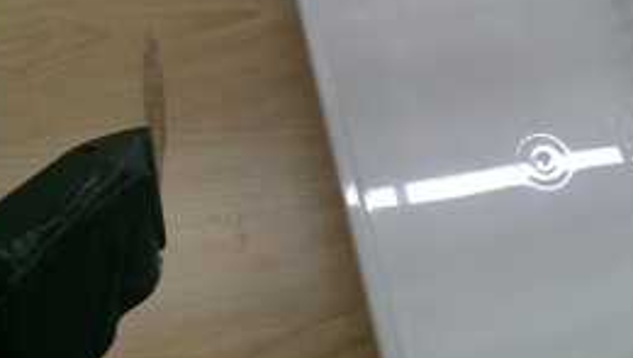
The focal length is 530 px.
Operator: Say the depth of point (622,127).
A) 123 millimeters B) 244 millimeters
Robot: B
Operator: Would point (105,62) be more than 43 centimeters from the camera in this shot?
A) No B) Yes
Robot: A
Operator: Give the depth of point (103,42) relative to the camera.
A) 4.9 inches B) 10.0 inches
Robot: B
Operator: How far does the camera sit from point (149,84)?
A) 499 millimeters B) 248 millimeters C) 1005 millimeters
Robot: B
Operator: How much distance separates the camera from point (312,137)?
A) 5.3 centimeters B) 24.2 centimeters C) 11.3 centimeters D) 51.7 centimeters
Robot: B
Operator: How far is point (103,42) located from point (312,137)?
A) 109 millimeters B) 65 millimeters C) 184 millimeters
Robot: A
